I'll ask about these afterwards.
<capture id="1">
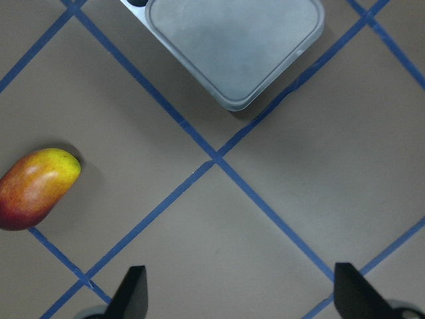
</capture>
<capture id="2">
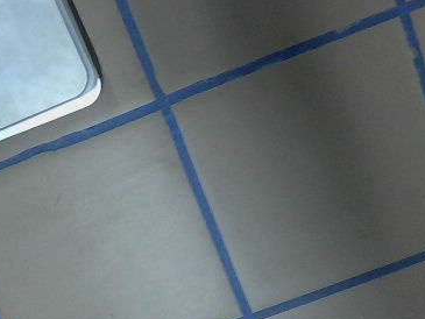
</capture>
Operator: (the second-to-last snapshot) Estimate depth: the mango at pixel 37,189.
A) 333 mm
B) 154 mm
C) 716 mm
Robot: A
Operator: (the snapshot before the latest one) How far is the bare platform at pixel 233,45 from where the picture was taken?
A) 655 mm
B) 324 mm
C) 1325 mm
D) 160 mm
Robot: B
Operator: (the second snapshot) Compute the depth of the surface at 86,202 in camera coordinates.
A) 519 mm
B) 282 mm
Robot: A
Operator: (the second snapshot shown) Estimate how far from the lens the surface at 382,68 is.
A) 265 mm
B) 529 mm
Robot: B
